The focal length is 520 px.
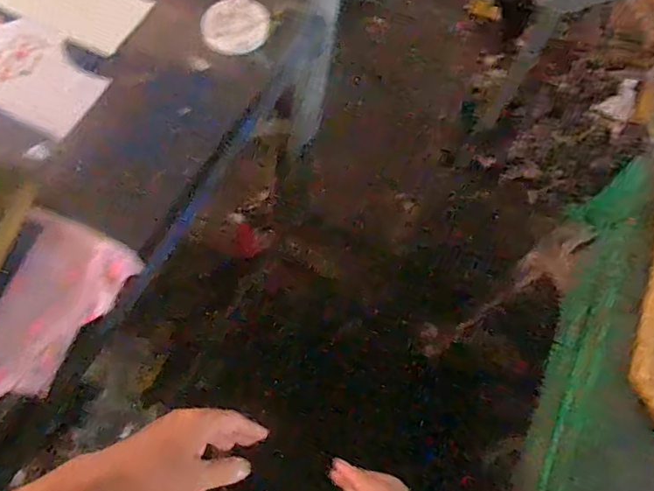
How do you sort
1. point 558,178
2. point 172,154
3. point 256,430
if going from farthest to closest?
point 558,178
point 172,154
point 256,430

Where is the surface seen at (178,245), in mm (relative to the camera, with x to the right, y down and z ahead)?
(-213, 0, 709)

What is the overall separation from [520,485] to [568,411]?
103mm

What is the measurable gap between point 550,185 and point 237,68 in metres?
1.433

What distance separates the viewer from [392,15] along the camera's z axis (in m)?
2.689

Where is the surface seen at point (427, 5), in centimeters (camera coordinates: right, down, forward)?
(44.3, -113.8, 265.0)

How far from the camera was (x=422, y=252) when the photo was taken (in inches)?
61.96

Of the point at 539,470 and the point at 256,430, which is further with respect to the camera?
the point at 539,470

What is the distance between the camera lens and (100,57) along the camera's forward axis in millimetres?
793

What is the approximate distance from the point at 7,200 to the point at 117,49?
35.3 centimetres

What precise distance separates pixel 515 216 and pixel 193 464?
5.307 feet

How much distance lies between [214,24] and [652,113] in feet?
5.924

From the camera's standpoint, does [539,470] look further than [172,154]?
No

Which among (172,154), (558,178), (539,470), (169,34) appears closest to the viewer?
(539,470)

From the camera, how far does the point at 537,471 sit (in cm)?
63.7

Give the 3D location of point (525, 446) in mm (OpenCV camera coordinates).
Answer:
(232, 246, 671)

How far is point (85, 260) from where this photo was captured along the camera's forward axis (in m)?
0.601

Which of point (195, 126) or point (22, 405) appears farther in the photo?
point (195, 126)

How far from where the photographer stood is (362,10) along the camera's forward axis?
2656mm

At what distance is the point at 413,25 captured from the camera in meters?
2.685

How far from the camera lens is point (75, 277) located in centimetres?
59.6

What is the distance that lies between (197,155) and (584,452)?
596 mm

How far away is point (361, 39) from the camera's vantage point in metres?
2.619
